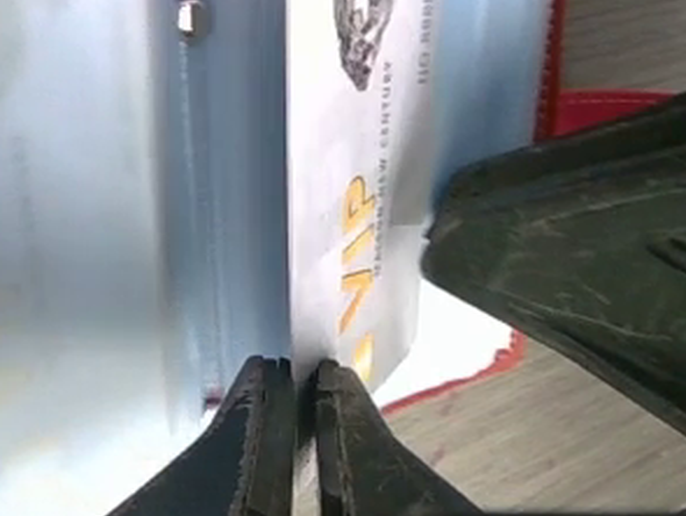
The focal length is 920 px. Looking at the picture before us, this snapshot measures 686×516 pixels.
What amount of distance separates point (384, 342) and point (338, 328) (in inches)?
0.87

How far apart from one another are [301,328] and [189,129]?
0.037m

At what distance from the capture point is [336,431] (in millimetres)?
109

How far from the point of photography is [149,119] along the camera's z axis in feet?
0.461

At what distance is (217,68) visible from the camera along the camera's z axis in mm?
145

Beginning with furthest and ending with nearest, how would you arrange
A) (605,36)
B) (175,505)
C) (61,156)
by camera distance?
1. (605,36)
2. (61,156)
3. (175,505)

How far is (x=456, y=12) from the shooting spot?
16.3 centimetres

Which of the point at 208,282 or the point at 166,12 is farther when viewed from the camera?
the point at 208,282

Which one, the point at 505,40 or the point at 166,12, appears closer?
the point at 166,12

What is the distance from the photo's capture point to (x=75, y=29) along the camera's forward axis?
0.422 feet

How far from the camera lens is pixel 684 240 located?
0.140 meters

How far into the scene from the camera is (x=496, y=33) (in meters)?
0.171

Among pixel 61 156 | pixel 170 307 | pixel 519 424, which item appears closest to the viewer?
pixel 61 156

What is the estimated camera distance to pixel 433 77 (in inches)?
6.41

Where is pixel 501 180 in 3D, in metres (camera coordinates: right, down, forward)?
(0.028, -0.014, 0.162)

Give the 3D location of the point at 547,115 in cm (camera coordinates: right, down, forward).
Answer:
(4.2, -2.9, 19.0)

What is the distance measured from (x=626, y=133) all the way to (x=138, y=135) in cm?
8.4

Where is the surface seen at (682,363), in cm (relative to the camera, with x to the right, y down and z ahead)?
(5.5, 1.7, 14.9)

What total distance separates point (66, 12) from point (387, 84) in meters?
0.051

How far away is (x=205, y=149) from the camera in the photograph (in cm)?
15.0

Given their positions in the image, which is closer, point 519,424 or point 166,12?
point 166,12

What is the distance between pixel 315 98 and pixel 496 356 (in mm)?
97

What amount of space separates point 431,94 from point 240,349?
0.190 feet
